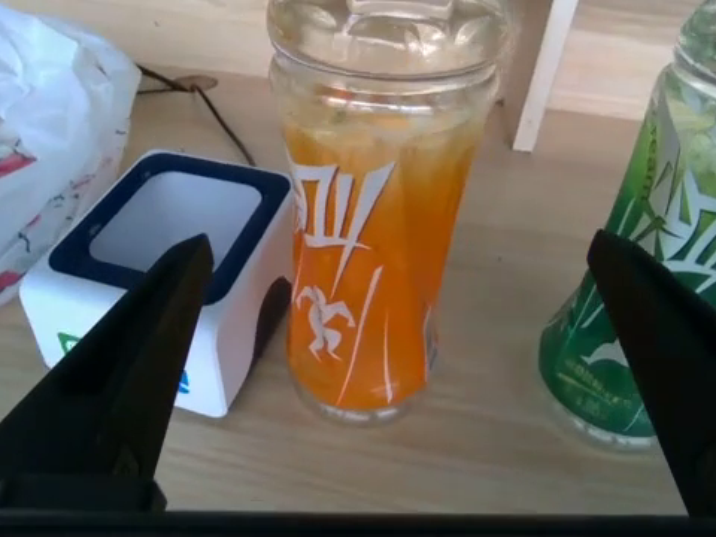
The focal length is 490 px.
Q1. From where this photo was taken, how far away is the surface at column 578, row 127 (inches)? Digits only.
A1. 18.9

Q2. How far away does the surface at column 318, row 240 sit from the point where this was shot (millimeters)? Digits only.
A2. 164

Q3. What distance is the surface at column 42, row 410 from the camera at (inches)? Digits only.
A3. 2.8

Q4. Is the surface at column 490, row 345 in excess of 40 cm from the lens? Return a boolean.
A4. False

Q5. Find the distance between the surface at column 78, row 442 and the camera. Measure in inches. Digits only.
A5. 2.7

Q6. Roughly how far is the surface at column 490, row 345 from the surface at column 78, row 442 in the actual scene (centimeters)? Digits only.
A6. 24.2

